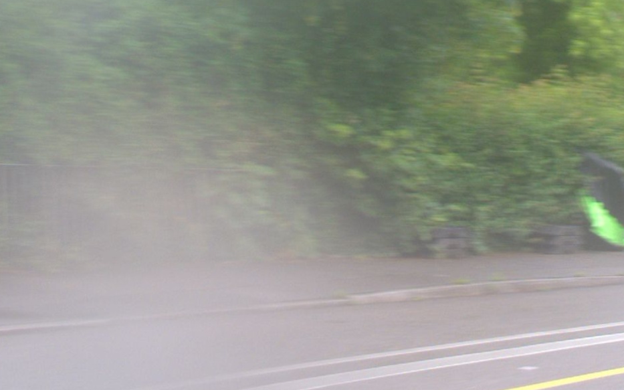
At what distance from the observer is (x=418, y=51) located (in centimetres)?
2384

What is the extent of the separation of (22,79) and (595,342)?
221 inches

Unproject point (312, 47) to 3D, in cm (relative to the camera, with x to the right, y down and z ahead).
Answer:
(0, -142, 2229)

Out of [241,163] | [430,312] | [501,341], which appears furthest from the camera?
[241,163]

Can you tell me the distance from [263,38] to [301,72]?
1.85 feet

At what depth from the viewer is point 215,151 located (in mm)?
21224

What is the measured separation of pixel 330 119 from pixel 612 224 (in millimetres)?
5917

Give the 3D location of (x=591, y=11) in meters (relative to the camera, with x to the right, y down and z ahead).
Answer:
(3.97, -2.59, 32.37)

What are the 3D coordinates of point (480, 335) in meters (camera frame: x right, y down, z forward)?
(1.16, 0.96, 15.74)

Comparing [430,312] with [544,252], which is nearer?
[430,312]

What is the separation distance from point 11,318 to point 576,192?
13.3 metres

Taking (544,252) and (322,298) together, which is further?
(544,252)

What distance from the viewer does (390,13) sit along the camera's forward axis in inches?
924

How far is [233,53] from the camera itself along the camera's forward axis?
2106 cm

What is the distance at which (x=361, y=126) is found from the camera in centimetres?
2234

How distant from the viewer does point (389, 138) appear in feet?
76.0

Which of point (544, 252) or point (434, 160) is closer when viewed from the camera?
point (434, 160)

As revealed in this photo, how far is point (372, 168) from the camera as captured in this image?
22758 millimetres

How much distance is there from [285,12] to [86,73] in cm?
352

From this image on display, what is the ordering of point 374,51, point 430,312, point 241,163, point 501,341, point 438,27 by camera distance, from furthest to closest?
point 438,27, point 374,51, point 241,163, point 430,312, point 501,341

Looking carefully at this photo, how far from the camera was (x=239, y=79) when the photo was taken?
21.3 metres

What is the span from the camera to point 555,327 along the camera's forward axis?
16594 millimetres

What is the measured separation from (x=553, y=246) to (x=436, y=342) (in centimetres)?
1160
